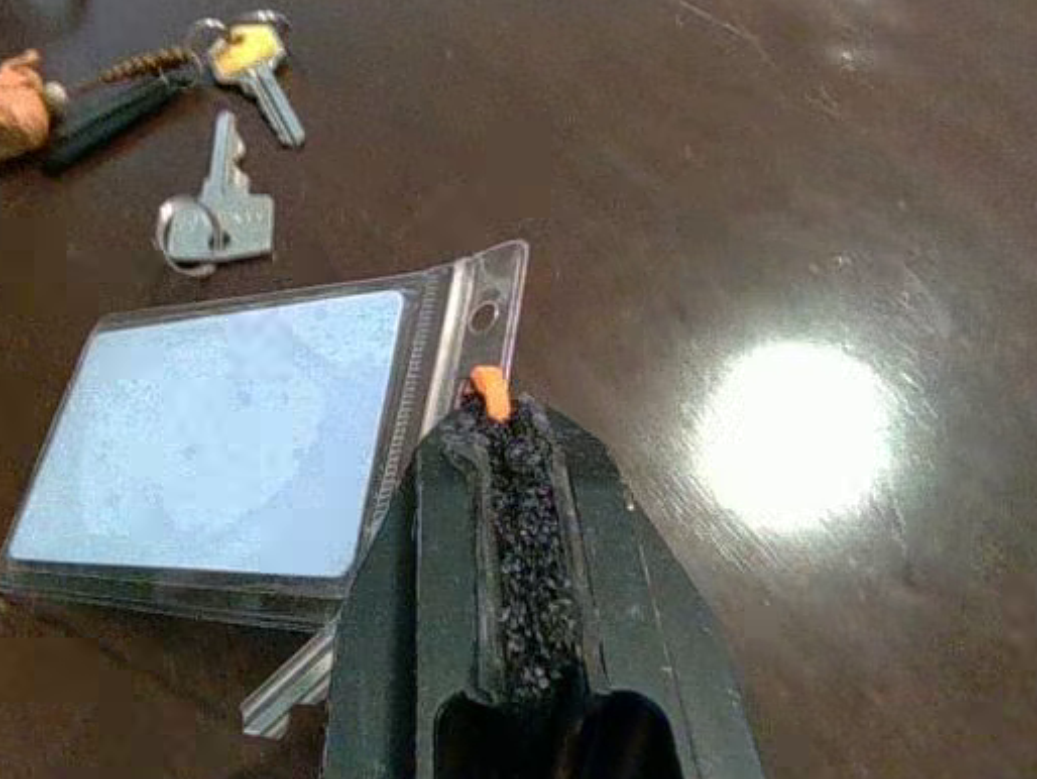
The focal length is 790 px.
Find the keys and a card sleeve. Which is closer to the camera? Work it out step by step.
Keys: at (224, 146), depth ≈ 22.7 cm
Card sleeve: at (251, 440), depth ≈ 13.9 cm
Comparison: 13.9 < 22.7
Answer: card sleeve
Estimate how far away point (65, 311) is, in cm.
20.5
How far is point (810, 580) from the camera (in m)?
0.14
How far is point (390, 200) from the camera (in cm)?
20.8
